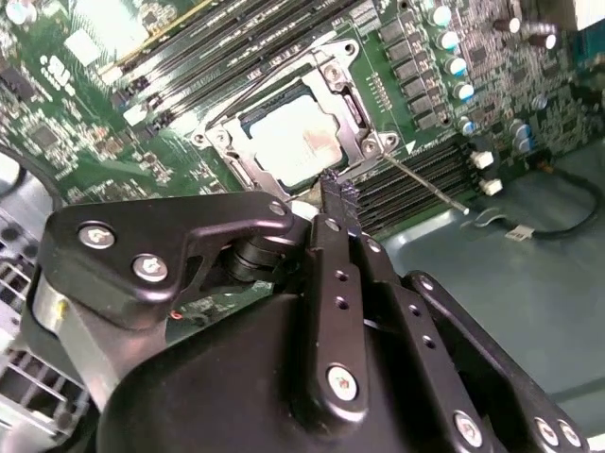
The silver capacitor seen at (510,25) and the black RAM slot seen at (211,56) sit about 5.7in from each other.
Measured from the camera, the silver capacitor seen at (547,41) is 7.1in away.
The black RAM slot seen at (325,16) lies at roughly 7.1in from the camera.
